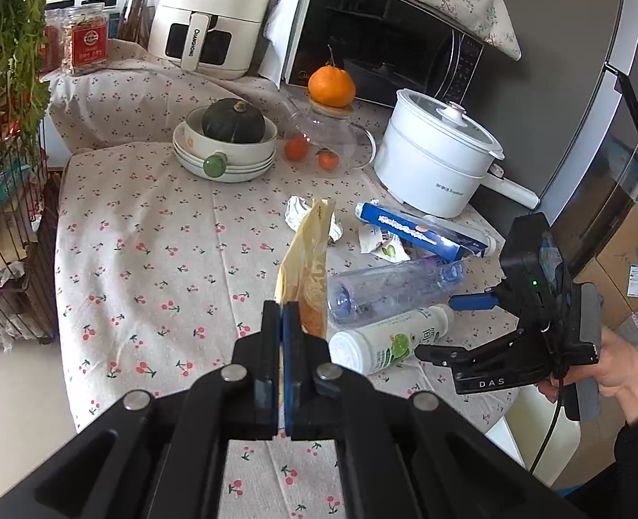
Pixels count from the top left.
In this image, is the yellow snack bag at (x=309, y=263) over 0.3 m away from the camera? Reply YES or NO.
NO
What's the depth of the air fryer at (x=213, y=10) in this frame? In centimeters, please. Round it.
42 cm
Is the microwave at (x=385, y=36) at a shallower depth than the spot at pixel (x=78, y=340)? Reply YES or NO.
NO
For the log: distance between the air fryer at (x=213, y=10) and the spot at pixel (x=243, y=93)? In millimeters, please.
186 mm
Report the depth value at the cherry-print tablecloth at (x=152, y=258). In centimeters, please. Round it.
31 cm
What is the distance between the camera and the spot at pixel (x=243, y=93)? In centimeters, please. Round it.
54 cm
